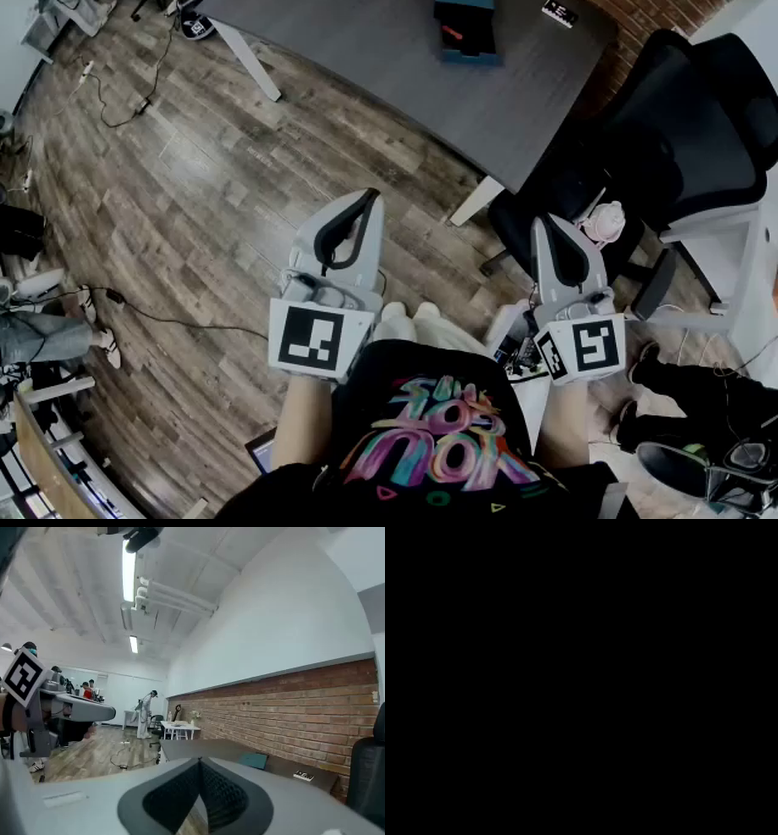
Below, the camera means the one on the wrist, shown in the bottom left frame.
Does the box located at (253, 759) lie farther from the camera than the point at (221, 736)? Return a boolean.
False

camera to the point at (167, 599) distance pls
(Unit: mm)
Maybe 1918 mm.

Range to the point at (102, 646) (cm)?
Around 496.5 cm.

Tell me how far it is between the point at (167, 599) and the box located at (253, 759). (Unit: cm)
My estimate is 234.9 cm.

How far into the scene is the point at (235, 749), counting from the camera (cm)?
Somewhere near 102.0 cm.

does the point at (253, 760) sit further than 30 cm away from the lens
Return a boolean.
True

